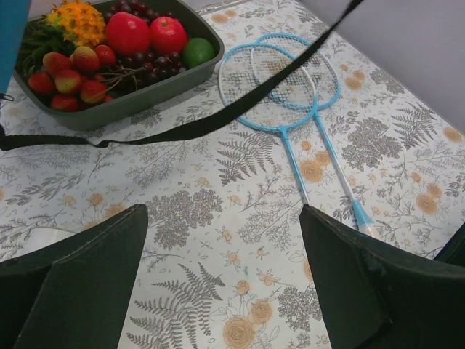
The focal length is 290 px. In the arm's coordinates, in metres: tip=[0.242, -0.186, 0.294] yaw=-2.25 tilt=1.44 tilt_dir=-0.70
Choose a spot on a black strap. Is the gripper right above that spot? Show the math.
Black strap: at (197, 129)
Where the gripper would land: (191, 297)
Error right in the image ≈ -0.009 m, after correcting for the viewing angle (in raw pixels, the point is right of the landing spot)
Error up in the image ≈ 0.279 m
Image right, in the arm's axes = (cos(yaw), sin(yaw)) = (cos(-2.25), sin(-2.25)) = (-0.628, -0.778)
Image up, in the arm's axes = (-sin(yaw), cos(yaw)) = (0.778, -0.628)
Move = error right × image right + error up × image up = -0.009 × (-0.628, -0.778) + 0.279 × (0.778, -0.628) = (0.223, -0.168) m
Target = tip + move = (0.242, -0.186) + (0.223, -0.168) = (0.465, -0.354) m
Length of the move = √(0.223² + (-0.168)²) = 0.279 m
Lined up (within 0.02 m)? 0.279 ≥ 0.02, so no
